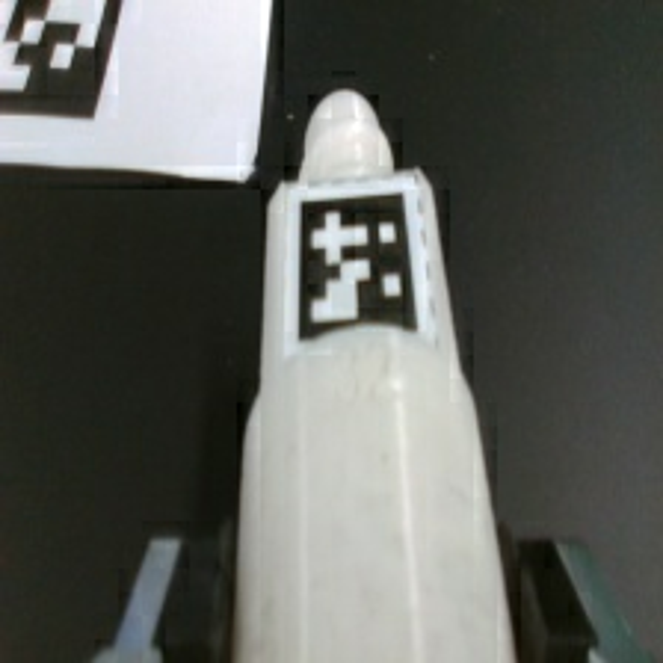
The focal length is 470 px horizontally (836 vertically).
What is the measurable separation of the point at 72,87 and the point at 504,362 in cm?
13.2

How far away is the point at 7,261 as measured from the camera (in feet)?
0.408

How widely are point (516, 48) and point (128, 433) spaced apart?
0.128m

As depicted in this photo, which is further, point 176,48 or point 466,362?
point 176,48

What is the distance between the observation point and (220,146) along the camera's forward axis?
0.135 metres

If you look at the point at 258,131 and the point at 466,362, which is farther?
the point at 258,131

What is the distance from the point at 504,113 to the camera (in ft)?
0.457

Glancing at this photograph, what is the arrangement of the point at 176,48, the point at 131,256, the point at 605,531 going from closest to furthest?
the point at 605,531
the point at 131,256
the point at 176,48

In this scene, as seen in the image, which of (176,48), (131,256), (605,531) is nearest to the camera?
(605,531)

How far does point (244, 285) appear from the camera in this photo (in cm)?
12.2

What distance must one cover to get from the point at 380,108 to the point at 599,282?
0.215ft

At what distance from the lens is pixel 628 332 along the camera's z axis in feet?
0.385

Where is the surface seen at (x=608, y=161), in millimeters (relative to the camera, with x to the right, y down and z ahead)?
(78, -26, 134)

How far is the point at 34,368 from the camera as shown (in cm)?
11.5

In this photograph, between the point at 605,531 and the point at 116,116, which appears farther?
the point at 116,116

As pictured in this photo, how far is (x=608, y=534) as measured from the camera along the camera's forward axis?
10.3 cm

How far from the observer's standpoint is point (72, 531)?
0.103 meters

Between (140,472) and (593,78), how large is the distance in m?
0.142

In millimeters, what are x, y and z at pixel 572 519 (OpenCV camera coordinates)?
(52, 24, 104)

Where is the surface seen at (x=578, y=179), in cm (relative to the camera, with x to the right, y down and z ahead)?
(6.8, -2.3, 13.2)

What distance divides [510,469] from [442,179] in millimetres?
50

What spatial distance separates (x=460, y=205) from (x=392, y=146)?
0.022 m

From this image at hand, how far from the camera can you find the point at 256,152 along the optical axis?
135mm
